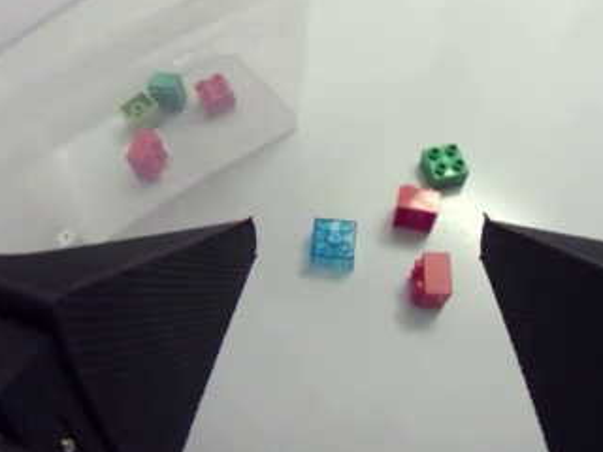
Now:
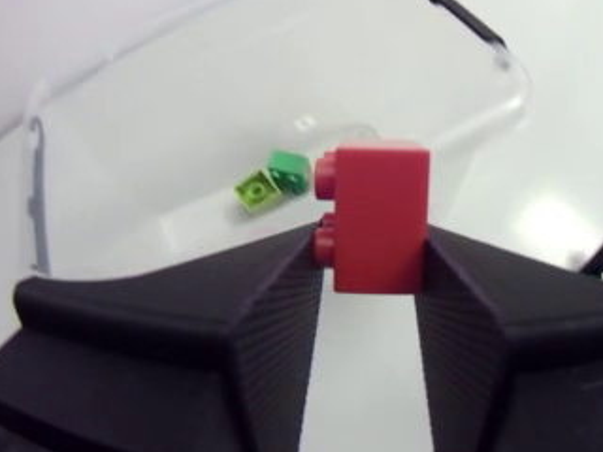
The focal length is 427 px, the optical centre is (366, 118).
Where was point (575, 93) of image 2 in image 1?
[426, 16]
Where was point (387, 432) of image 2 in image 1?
[265, 307]
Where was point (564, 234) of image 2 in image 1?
[419, 120]
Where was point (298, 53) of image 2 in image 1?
out of view
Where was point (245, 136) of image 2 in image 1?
[128, 62]
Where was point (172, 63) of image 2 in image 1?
out of view
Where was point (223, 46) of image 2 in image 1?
out of view
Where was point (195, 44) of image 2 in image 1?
out of view
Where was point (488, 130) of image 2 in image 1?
out of view
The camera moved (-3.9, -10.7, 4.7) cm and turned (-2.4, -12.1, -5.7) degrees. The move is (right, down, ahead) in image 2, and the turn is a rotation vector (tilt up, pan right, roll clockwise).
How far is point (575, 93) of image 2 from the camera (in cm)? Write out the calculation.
In image 1: (426, 16)
Lens distortion: too large to triangulate
Estimated depth ≈ 43.5 cm
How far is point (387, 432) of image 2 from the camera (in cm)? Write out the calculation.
In image 1: (265, 307)
Lens distortion: too large to triangulate
Estimated depth ≈ 24.5 cm
